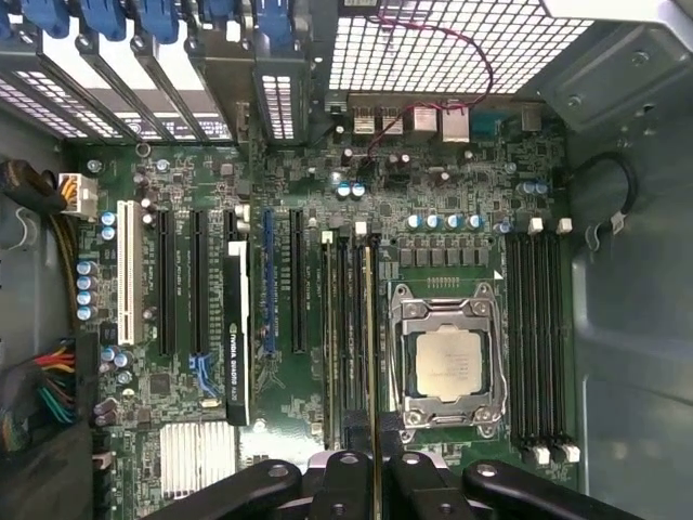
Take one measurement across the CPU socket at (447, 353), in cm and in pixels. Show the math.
True size ≈ 8.3 cm
Opposite edges: (447, 298), (448, 426)
Size in pixels = sqrt((448 - 447)^2 + (426 - 298)^2) = 128 px
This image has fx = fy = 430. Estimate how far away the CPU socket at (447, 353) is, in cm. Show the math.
Depth = focal length * true size / size in pixels = 430 * 8.3 / 128 = 27.9 cm
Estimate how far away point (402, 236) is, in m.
0.283
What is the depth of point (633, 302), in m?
0.242
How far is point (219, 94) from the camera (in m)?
0.198
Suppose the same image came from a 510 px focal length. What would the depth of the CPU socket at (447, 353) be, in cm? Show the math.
Depth = focal length * true size / size in pixels = 510 * 8.3 / 128 = 33.1 cm
